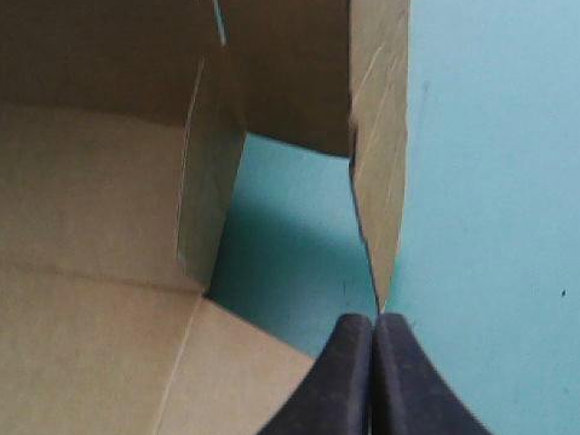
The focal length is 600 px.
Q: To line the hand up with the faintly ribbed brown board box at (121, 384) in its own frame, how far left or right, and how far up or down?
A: left by 13.1 cm; down by 13.3 cm
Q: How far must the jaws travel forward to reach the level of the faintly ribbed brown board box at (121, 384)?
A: 16.2 cm
